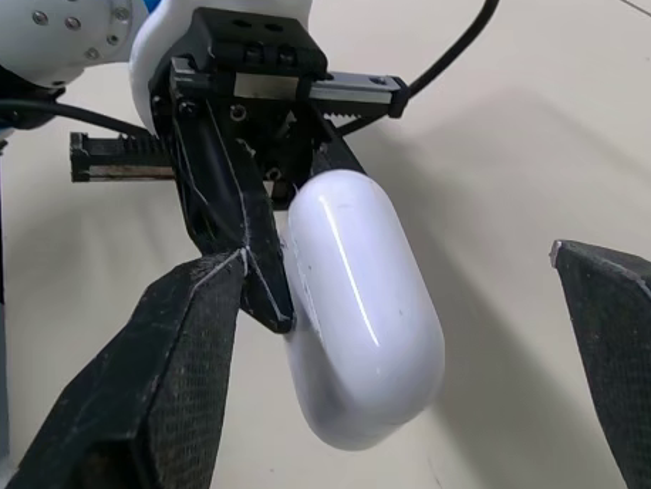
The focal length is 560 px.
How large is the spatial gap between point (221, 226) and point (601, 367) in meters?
0.088

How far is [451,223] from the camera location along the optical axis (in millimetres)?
274

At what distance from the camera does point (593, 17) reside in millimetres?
316

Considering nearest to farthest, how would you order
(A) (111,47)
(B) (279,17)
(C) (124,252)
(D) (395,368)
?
(D) (395,368) → (B) (279,17) → (A) (111,47) → (C) (124,252)

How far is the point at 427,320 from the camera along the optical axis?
3.96 inches

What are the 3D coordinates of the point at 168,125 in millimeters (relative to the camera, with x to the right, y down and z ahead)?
(-52, -39, 184)

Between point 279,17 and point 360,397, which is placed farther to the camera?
point 279,17

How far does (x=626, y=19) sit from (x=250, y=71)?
0.857ft

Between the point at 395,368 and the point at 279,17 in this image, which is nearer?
the point at 395,368

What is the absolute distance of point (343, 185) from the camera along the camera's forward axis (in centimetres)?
12.0

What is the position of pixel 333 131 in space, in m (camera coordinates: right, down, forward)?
(0.002, -0.035, 0.172)

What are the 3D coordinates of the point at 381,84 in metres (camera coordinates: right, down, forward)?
(0.020, -0.058, 0.196)

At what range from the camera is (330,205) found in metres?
0.115

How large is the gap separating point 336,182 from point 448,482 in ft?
0.461

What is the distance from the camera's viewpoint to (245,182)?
14.0 cm

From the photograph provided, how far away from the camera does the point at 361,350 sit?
0.097 metres

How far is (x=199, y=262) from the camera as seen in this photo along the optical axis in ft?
0.305

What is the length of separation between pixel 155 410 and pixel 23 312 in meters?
0.319

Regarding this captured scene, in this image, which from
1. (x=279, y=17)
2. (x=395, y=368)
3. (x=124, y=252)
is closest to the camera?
(x=395, y=368)

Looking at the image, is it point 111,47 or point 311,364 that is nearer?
point 311,364

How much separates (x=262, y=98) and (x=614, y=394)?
128 mm

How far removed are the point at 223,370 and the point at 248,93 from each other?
0.100 m

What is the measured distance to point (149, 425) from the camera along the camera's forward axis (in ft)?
0.202
